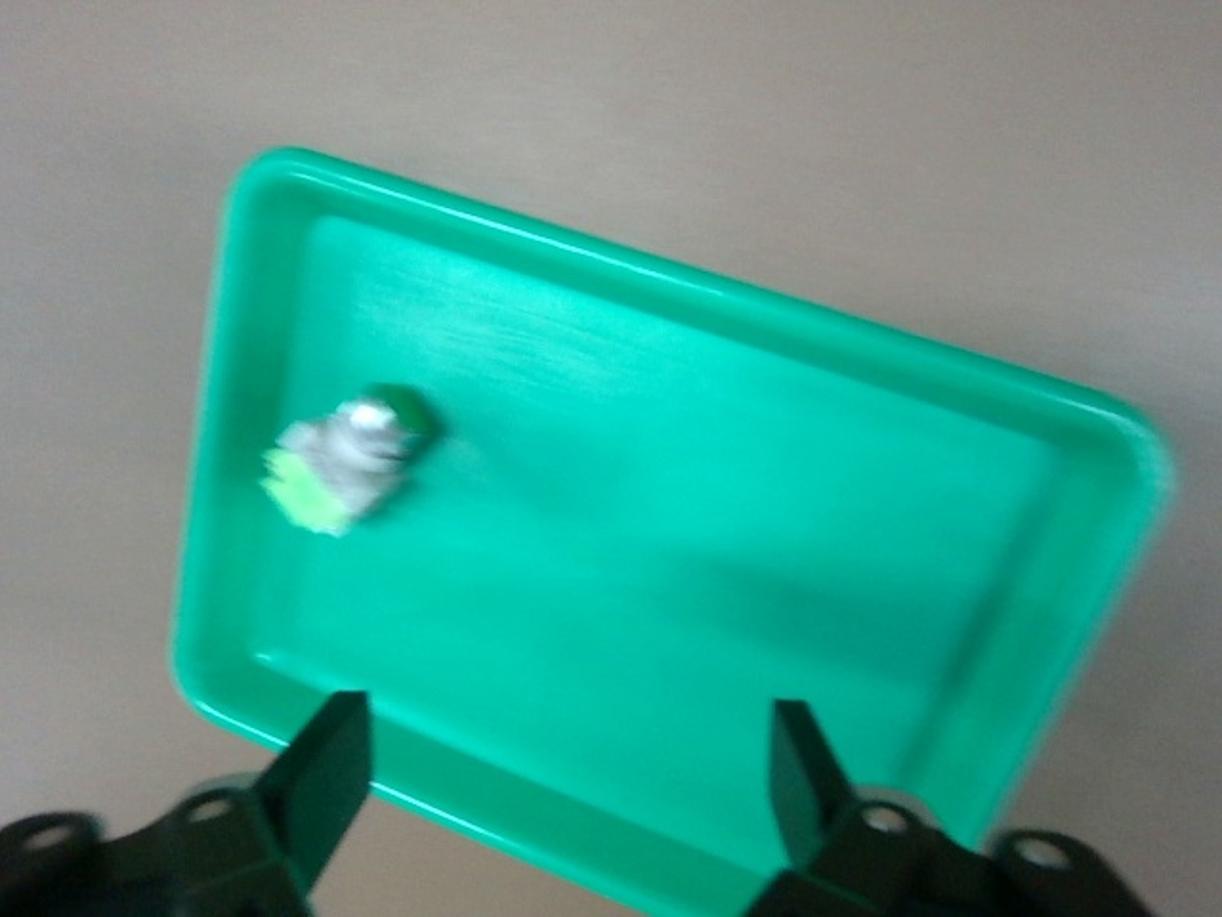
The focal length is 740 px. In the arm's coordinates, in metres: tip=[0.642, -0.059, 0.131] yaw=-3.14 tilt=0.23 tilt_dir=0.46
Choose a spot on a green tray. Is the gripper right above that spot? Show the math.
Green tray: pixel (632, 574)
Going straight down, the gripper lands at: (660, 560)
Offset right in the image ≈ -0.011 m
Offset up in the image ≈ -0.007 m
Image right, in the arm's axes = (cos(yaw), sin(yaw)) = (cos(-3.14), sin(-3.14)) = (-1.000, -0.002)
Image up, in the arm's axes = (-sin(yaw), cos(yaw)) = (0.002, -1.000)
Move = offset right * image right + offset up * image up = -0.011 * (-1.000, -0.002) + (-0.007) * (0.002, -1.000) = (0.011, 0.007) m
Goal = tip + move = (0.642, -0.059) + (0.011, 0.007) = (0.653, -0.052) m
Length of the move = sqrt(0.011^2 + 0.007^2) = 0.013 m
Lined up (within 0.02 m)? 0.013 < 0.02, so yes
